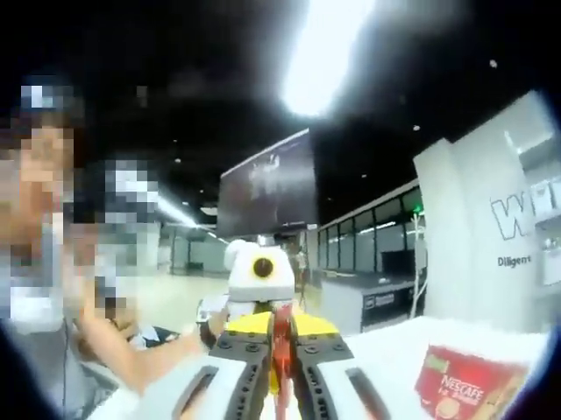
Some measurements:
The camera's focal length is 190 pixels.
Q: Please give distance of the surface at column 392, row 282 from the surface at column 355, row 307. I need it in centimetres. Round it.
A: 62
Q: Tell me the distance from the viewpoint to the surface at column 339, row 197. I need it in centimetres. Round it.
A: 380
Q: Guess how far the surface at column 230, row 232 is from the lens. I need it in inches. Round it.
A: 31
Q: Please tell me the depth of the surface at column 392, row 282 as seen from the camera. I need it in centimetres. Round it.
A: 202
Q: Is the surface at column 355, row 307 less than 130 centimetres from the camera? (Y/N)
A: N.
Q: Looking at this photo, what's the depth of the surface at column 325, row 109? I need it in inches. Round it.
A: 65
